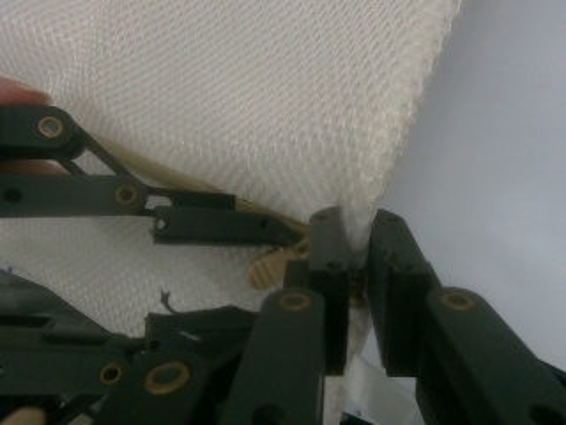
Which lies at a shorter distance from the camera: point (x=133, y=121) or point (x=237, y=238)?
Answer:
Point (x=237, y=238).
whats closer to the camera point (x=464, y=347) or point (x=225, y=52)
Answer:
Point (x=464, y=347).
Does point (x=483, y=87) appear closer to the camera than point (x=204, y=326) in this picture? (Y/N)
Answer:
N.
Report the depth value at point (x=105, y=54). (Unit: millimeters)
Answer:
185 mm.
